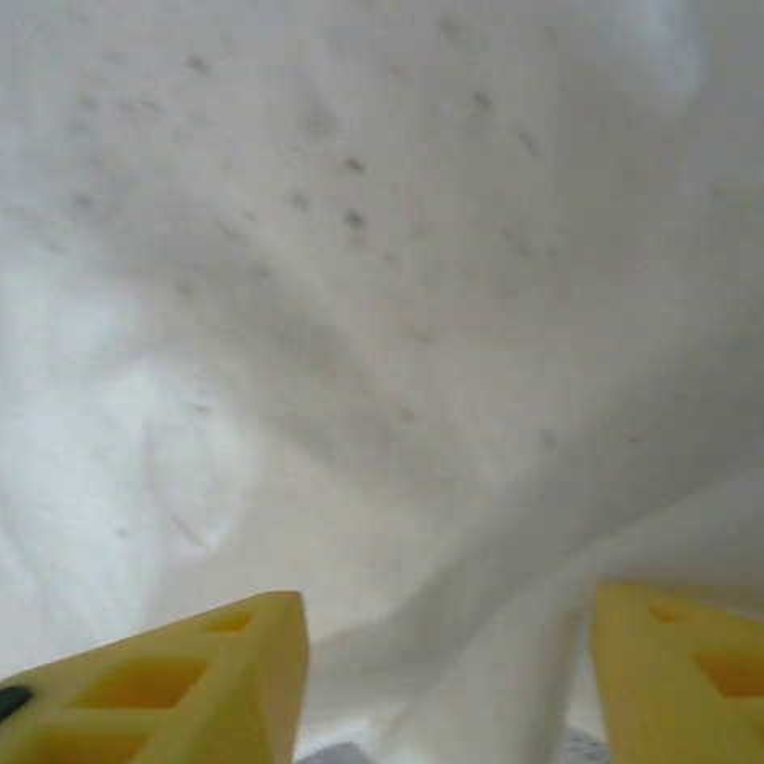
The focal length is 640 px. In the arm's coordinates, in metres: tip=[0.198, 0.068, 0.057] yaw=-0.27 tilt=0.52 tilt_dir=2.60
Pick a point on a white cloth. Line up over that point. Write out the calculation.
White cloth: at (434, 311)
Where the gripper would land: (558, 481)
Error right in the picture ≈ -0.028 m
Error up in the picture ≈ 0.035 m
Picture right, in the arm's axes = (cos(yaw), sin(yaw)) = (cos(-0.27), sin(-0.27)) = (0.964, -0.267)
Picture up, in the arm's axes = (-sin(yaw), cos(yaw)) = (0.267, 0.964)
Move = error right · picture right + error up · picture up = -0.028 · (0.964, -0.267) + 0.035 · (0.267, 0.964) = (-0.018, 0.041) m
Goal = tip + move = (0.198, 0.068) + (-0.018, 0.041) = (0.180, 0.109) m
Length of the move = √((-0.018)² + 0.041²) = 0.045 m
Lined up before moving (within 0.02 m)? 0.045 ≥ 0.02, so no
